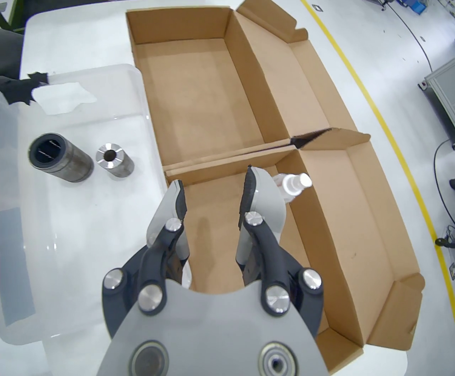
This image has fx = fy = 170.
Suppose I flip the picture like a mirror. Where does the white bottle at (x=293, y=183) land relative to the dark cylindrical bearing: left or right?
left

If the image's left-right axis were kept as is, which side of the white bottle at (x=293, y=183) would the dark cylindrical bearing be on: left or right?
left

